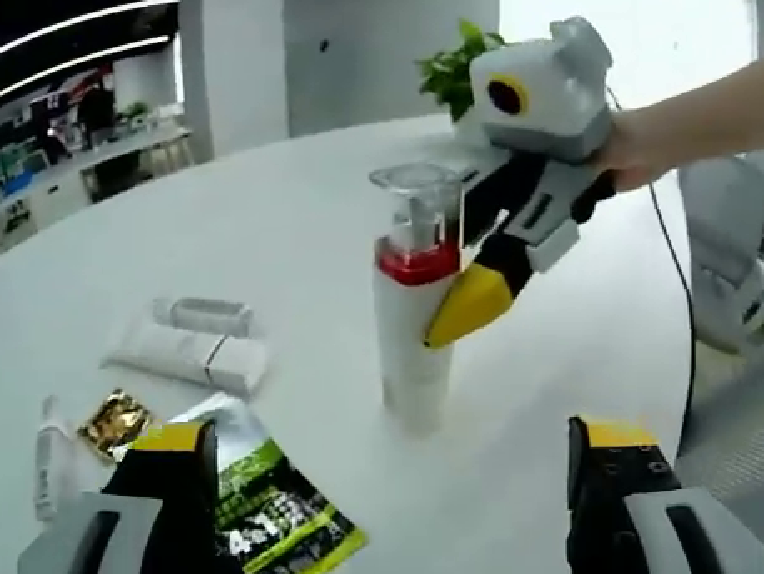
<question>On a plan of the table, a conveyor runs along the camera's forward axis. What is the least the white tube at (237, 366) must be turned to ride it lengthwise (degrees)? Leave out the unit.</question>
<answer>82</answer>
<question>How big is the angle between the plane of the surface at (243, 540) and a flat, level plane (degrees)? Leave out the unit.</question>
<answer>1</answer>
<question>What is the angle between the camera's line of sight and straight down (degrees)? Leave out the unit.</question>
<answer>55</answer>
